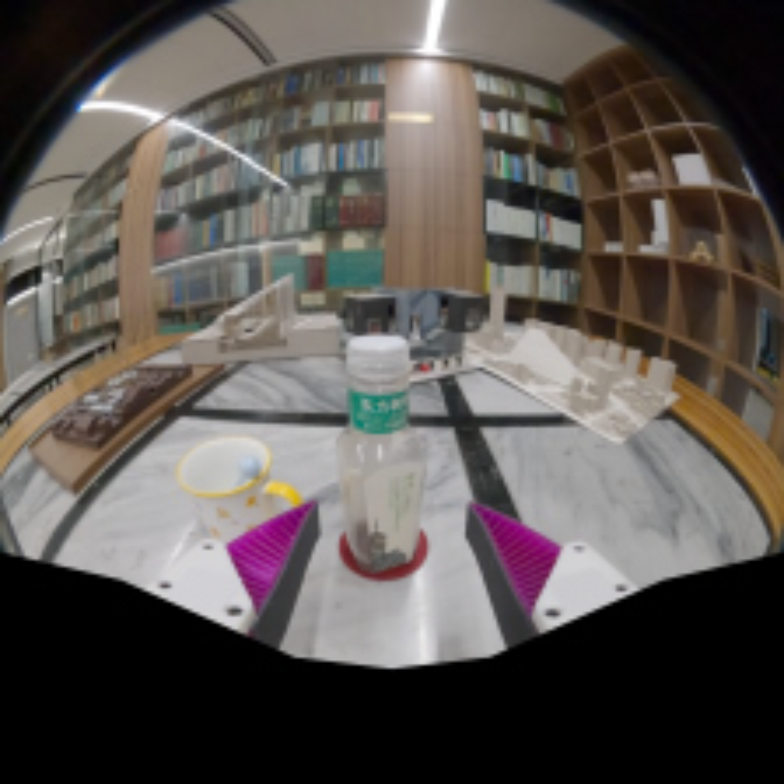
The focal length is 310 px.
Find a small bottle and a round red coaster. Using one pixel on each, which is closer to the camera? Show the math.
Small bottle: pixel (379, 460), depth: about 19.4 cm
Round red coaster: pixel (397, 572), depth: about 25.1 cm
Depths: 19.4 < 25.1
Answer: small bottle
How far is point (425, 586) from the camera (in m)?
0.24
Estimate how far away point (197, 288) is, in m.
2.19
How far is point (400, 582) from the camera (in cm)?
24.1
